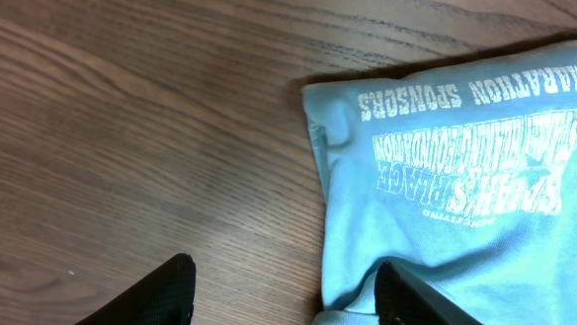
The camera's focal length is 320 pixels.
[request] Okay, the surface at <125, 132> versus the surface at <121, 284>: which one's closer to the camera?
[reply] surface at <125, 132>
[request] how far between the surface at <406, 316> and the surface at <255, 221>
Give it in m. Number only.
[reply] 0.148
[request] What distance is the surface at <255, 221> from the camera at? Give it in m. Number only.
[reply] 0.213
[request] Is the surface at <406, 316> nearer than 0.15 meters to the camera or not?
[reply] yep
